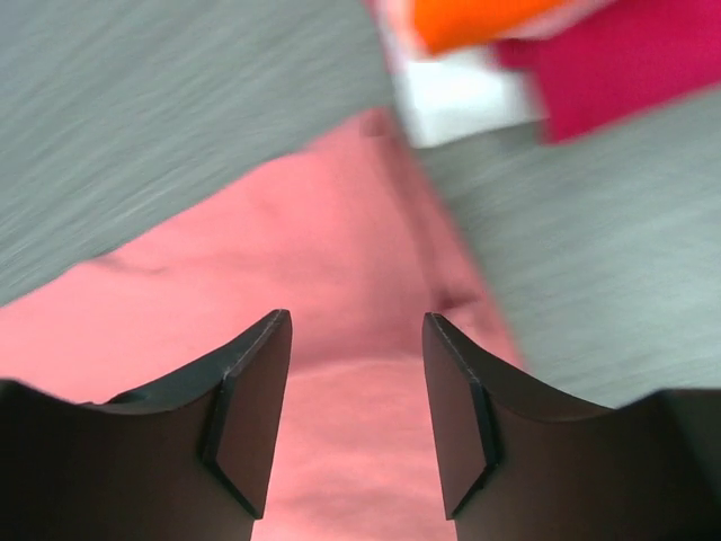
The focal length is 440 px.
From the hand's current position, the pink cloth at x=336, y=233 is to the left.
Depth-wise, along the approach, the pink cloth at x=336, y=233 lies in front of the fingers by 80 millimeters.
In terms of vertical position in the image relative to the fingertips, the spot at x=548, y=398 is further down.
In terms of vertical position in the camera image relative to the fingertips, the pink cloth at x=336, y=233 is further up.
